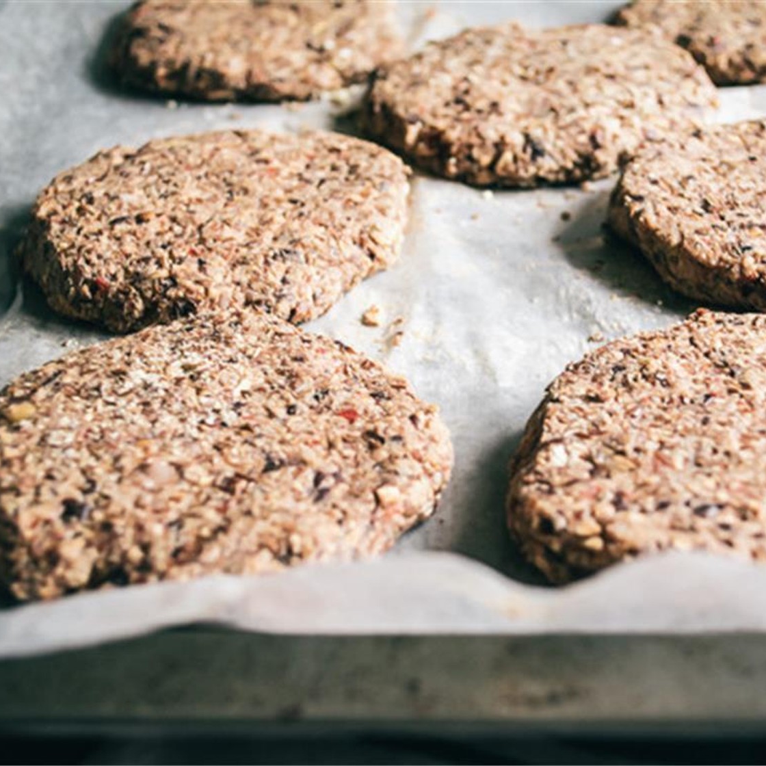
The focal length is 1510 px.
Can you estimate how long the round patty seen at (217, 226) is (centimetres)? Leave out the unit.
9.7
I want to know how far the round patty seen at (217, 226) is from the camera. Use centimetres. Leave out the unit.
37.6
